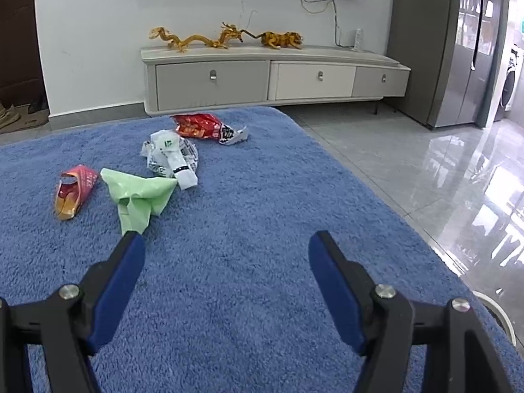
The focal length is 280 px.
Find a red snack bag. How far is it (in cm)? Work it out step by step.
Position in the image: (201, 125)
Opposite edges: (175, 121), (247, 134)
Span in pixels = √((247 - 175)² + (134 - 121)²) = 73 px
Actual span ≈ 10.5 cm
Distance = focal length · actual span / span in pixels = 280 · 10.5 / 73 = 40.3 cm
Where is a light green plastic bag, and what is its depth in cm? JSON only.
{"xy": [140, 196], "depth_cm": 24.8}
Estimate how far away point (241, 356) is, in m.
0.156
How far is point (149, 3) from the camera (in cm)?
129.4
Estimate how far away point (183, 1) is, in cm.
134.2
